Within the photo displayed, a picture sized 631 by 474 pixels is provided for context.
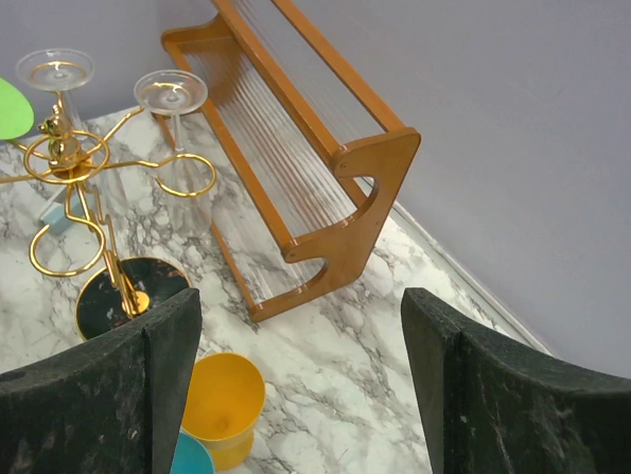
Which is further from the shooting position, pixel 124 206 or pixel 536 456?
pixel 124 206

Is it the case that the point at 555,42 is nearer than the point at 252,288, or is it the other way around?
the point at 555,42

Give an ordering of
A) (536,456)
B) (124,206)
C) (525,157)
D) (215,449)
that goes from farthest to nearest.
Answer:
(124,206)
(525,157)
(215,449)
(536,456)

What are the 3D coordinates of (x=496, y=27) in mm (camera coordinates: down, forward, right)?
(-261, 514, 225)

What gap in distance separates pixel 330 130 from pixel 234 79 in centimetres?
44.5

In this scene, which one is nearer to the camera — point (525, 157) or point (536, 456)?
point (536, 456)

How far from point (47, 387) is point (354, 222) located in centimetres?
46.1

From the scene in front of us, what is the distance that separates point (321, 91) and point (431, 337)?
0.432 meters

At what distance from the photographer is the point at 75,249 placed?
63.9 cm

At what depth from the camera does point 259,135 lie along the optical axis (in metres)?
0.850

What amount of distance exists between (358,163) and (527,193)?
29.4cm

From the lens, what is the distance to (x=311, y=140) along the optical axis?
439mm

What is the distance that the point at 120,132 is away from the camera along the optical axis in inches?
31.49

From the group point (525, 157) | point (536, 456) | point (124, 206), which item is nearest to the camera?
point (536, 456)

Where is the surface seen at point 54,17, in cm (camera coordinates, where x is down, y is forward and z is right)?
(-36.3, 69.5, -43.2)

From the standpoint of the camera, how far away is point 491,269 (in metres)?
0.686

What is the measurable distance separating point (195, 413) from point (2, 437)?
1.313 feet

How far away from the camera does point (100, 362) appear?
8.3 cm

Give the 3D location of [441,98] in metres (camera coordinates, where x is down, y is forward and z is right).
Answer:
(-0.208, 0.623, 0.189)

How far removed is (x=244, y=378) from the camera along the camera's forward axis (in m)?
0.425

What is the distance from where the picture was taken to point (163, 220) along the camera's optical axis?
2.279 feet

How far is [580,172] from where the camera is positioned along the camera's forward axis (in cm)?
50.5

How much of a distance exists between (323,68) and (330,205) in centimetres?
29.2
